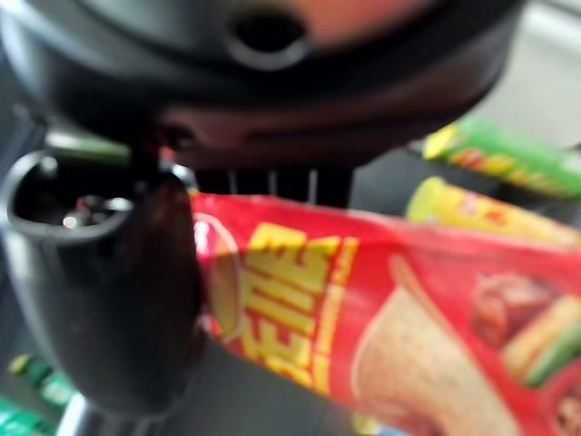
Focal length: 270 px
Looking at this photo, what's the depth of point (94, 393), in millimeters?

Approx. 70mm

What depth does the camera see point (254, 240) at, in millimeters?

Approx. 78mm

i need the depth for point (411, 287)
I need it in millimeters.

Approx. 64mm

